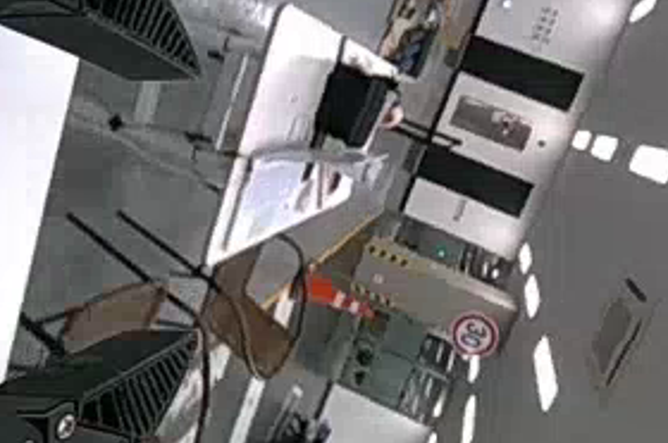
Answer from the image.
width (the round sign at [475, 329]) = 1.5 feet
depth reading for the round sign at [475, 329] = 17.0 feet
